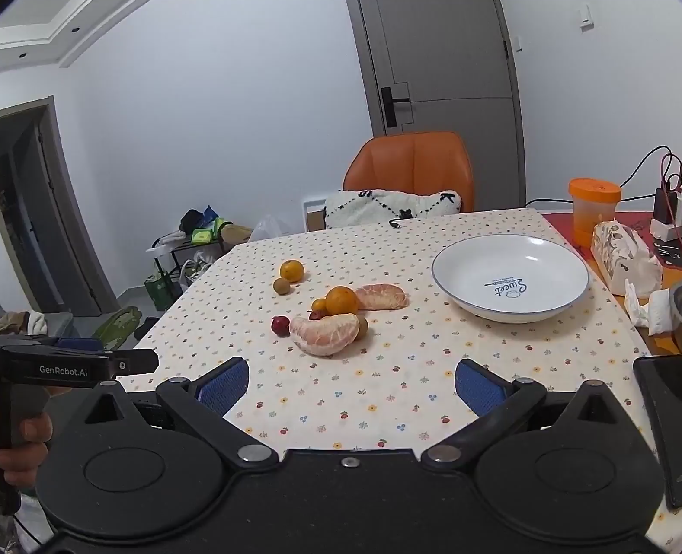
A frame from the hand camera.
How far is the spot at (330, 56) from me, looking through this camera, in meters? A rough figure will do. Answer in JSON. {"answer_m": 1.4}
What's the distance to the spot at (344, 393) from the camera position, in meters? A rough figure will do. Answer in JSON. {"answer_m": 0.3}
Say how far the spot at (344, 393) is from the spot at (92, 168). Give it in meters. A rough figure will do. Answer in JSON. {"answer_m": 2.7}
Tell me which of the spot at (199, 133) and the spot at (295, 411) sits nearer to the lens. Answer in JSON. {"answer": "spot at (295, 411)"}
